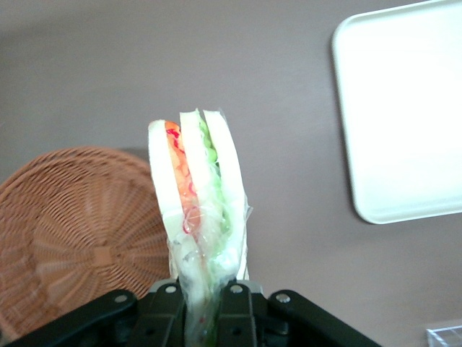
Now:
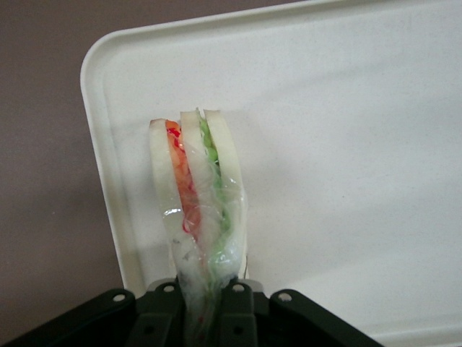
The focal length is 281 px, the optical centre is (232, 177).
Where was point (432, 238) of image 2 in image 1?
out of view
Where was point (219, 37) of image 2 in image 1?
[410, 15]
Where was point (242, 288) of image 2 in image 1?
on the gripper
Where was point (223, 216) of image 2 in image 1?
moved
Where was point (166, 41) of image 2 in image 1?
[379, 18]
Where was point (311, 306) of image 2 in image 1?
on the gripper
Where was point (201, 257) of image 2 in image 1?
moved
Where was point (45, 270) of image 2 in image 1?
[295, 157]
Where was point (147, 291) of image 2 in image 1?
on the gripper
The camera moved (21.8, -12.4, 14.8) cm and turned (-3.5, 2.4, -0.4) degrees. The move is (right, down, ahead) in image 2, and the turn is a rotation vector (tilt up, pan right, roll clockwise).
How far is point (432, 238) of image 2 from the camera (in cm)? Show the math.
In image 1: out of view, so can't triangulate
Depth ≈ 21.7 cm
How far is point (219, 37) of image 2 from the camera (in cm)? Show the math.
In image 1: (410, 15)
Lens distortion: small
Corrected for the turn = (410, 15) rotated by (3.5, -2.4, 0.4) degrees = (401, -3)
Shift in x = 401 - 219 = 182 px
Pixels from centre = 401 - 232 = 169 px
Depth = (focal length × move right - pixels from centre × move ahead) / shift = (281 × 21.8 - 169 × 14.8) / 182 = (6125.8 - 2501.2) / 182 = 3624.6 / 182 = 19.9 cm
